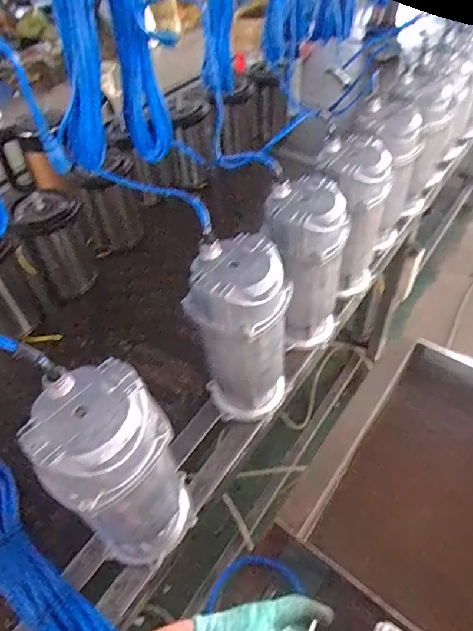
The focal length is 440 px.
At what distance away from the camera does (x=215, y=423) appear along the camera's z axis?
2.524ft

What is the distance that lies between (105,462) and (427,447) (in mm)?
635

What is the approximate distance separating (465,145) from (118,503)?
4.524ft

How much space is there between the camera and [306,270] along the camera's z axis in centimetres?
69.0

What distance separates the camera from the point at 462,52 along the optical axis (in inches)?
40.99

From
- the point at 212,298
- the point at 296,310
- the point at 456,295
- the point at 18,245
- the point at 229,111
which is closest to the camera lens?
the point at 212,298

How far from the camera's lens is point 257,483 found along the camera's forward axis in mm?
1339

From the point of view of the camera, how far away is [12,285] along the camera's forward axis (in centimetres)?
88.9

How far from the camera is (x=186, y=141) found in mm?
1169

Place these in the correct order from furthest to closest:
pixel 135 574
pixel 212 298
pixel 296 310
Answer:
pixel 296 310
pixel 135 574
pixel 212 298

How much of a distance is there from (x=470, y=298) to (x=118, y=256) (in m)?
1.64

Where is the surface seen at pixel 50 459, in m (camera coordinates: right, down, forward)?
(-0.172, 0.132, 0.420)

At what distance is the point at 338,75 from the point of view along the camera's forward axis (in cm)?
176.6

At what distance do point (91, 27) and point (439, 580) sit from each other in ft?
3.43

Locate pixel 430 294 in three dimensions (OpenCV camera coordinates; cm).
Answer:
(88.3, -9.9, 202.8)

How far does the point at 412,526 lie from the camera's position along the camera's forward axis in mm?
812

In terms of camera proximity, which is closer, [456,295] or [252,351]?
[252,351]

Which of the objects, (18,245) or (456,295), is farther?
(456,295)

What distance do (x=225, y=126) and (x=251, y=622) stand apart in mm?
1157

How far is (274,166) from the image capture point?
658 mm

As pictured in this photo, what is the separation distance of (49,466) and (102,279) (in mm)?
687

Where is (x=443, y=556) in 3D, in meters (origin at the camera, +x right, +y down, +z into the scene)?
(0.356, 0.411, 0.796)

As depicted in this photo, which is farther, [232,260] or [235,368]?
[235,368]
